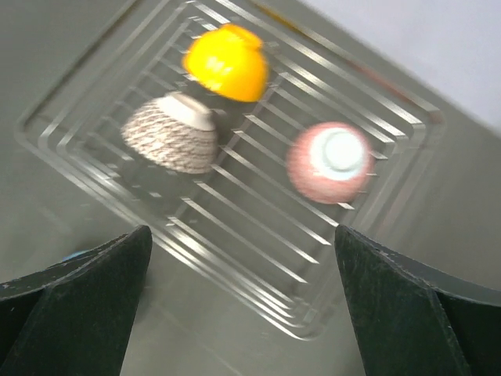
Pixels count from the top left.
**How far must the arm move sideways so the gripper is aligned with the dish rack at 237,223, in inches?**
Left: 0.6 in.

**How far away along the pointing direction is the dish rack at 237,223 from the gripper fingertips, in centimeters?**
Roughly 16.5 cm.

